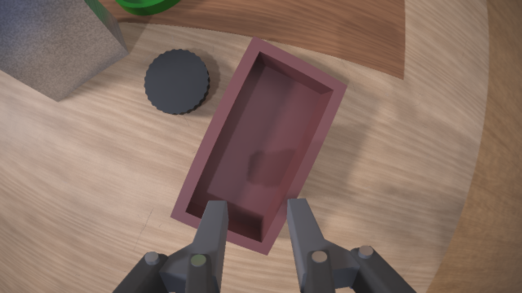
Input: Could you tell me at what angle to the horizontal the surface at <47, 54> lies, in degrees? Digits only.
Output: 72
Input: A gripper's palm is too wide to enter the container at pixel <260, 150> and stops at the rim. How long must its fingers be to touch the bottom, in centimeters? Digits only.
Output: 1.9
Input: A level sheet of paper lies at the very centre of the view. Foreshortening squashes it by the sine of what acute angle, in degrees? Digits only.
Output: 82
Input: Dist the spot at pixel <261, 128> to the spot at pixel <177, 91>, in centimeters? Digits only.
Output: 5.3
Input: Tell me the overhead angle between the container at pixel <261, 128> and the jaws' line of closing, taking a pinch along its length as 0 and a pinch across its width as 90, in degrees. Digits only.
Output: 63
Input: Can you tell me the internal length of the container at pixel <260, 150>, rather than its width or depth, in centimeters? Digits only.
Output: 9.2
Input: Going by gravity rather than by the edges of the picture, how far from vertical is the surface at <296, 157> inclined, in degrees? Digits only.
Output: 2
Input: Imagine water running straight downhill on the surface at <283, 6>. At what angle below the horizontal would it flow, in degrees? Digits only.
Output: 0
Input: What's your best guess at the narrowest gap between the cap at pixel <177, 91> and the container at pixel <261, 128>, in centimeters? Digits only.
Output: 1.1
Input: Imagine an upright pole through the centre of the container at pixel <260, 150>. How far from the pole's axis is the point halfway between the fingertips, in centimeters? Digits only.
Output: 2.4
